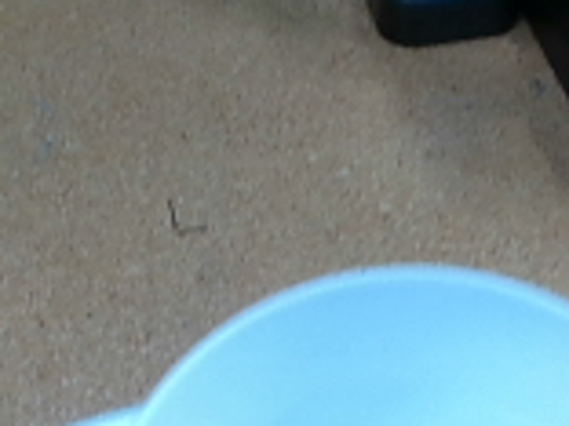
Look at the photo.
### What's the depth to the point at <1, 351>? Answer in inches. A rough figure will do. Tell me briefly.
The point at <1, 351> lies at roughly 18 inches from the camera.

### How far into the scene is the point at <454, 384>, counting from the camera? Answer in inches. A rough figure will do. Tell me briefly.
The camera sees the point at <454, 384> at a depth of 6 inches.

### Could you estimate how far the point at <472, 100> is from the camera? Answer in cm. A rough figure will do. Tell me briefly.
The camera sees the point at <472, 100> at a depth of 54 centimeters.

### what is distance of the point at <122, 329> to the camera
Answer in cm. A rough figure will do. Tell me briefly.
The range from the camera to the point at <122, 329> is 46 centimeters.

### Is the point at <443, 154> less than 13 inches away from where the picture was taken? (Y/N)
N

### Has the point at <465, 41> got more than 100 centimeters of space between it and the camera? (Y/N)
N

